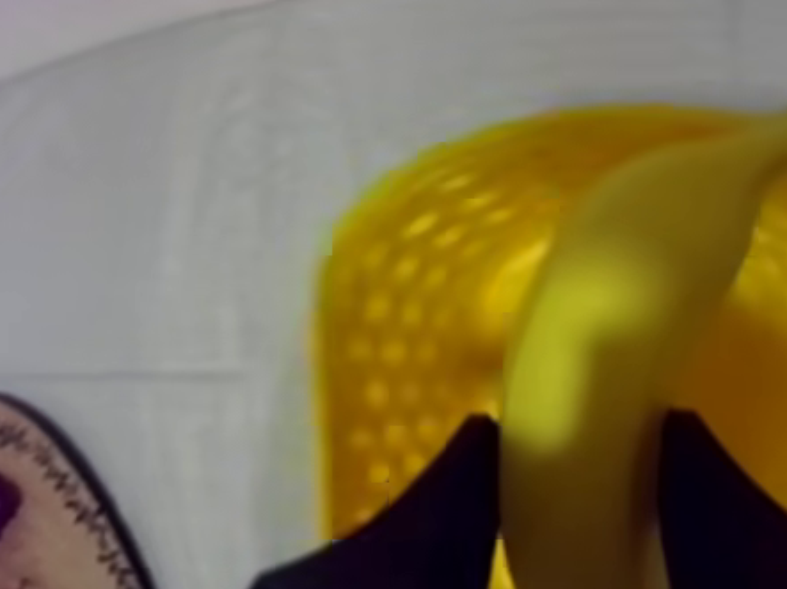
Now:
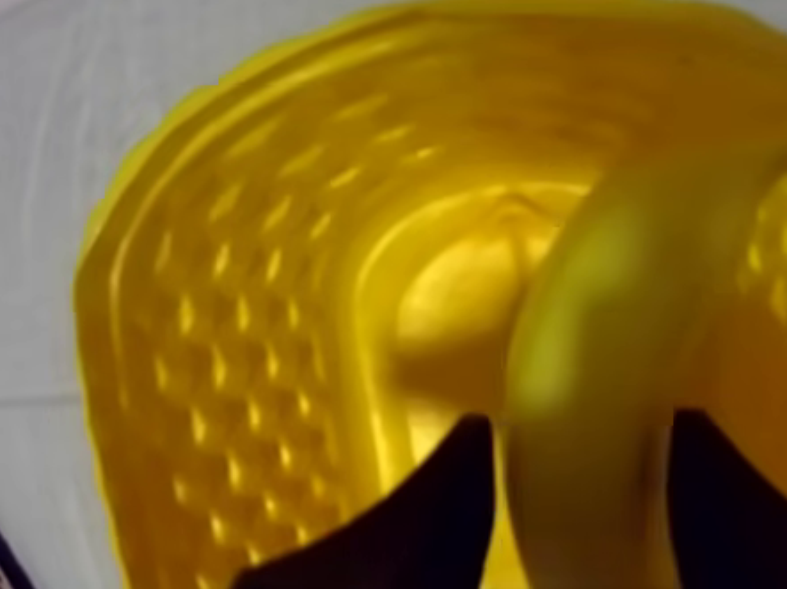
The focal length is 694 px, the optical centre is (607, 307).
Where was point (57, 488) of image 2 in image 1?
[179, 451]
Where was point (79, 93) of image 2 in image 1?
[230, 116]
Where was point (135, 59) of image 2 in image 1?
[287, 94]
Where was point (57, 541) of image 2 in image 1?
[171, 498]
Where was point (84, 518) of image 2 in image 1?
[203, 478]
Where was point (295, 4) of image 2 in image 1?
[435, 67]
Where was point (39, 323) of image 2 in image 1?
[179, 308]
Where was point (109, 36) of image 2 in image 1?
[261, 71]
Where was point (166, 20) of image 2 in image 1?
[316, 65]
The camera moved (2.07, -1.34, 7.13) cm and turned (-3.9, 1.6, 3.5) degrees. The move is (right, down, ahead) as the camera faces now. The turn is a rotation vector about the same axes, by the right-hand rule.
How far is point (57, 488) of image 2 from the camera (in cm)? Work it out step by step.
Same point in image 1: (179, 451)
Lens distortion: too large to triangulate
Depth by eye: about 22.9 cm
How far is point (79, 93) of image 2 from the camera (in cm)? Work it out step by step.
Same point in image 1: (230, 116)
Lens distortion: too large to triangulate
Depth by eye: about 22.7 cm
